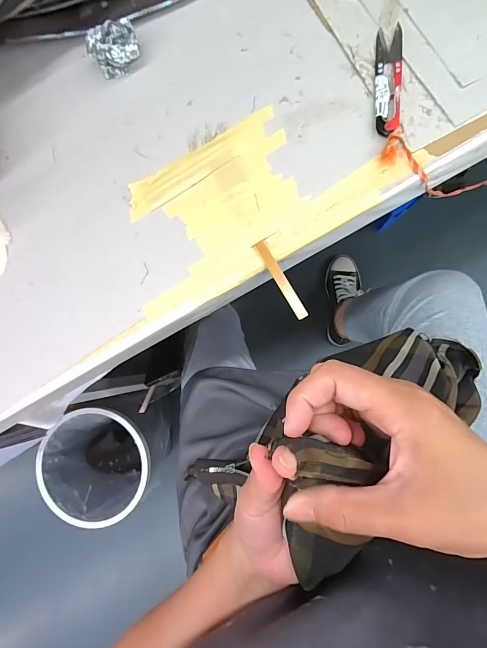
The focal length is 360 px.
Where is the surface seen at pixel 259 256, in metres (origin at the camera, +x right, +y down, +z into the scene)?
(0.015, -0.062, 0.324)

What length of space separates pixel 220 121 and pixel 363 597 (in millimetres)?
389

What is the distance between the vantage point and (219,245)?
33.0cm

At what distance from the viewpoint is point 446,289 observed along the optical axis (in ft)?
1.753

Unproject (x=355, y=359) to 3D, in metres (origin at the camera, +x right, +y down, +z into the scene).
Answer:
(0.095, 0.030, 0.303)

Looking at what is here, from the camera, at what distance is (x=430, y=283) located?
0.550 meters

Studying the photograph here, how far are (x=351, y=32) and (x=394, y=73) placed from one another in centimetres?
5.9

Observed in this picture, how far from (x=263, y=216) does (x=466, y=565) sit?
0.294m

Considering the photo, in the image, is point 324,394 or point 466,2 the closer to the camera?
point 324,394

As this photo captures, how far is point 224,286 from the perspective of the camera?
1.080ft

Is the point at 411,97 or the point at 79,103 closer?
the point at 411,97

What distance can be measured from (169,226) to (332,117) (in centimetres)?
18.0

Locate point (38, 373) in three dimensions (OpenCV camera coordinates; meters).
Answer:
(-0.197, 0.047, 0.344)

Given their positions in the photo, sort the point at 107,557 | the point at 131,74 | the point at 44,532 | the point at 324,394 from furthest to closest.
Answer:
the point at 107,557 > the point at 44,532 > the point at 131,74 > the point at 324,394

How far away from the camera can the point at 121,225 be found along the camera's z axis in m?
0.347

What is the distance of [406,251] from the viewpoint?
3.384 ft

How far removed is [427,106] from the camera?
314mm

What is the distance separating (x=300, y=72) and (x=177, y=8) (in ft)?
0.469

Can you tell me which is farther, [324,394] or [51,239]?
[51,239]

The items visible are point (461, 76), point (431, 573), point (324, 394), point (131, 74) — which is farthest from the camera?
point (131, 74)

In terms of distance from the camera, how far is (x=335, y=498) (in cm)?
17.1

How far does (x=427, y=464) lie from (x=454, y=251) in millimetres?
1030

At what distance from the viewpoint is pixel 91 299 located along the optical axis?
344mm
